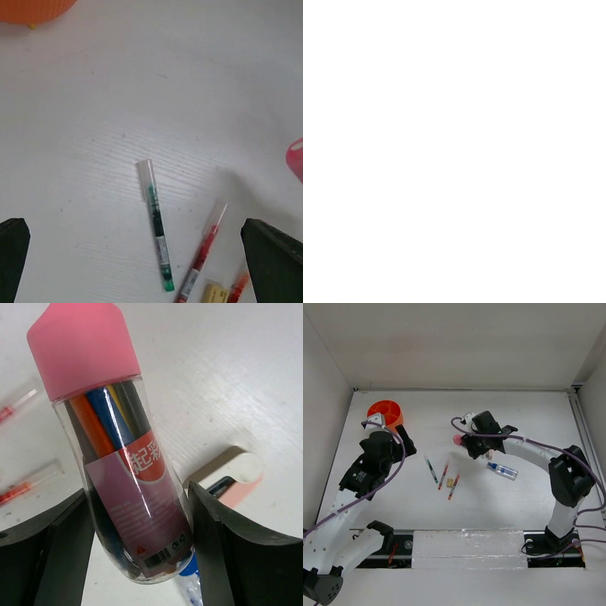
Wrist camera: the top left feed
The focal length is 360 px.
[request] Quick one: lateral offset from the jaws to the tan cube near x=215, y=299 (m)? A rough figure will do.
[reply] 0.08 right
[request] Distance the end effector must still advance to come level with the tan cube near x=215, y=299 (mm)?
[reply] 66
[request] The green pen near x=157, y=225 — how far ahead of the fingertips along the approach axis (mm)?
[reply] 127
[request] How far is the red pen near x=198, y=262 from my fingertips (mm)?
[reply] 256
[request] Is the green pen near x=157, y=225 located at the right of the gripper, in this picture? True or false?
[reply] True.
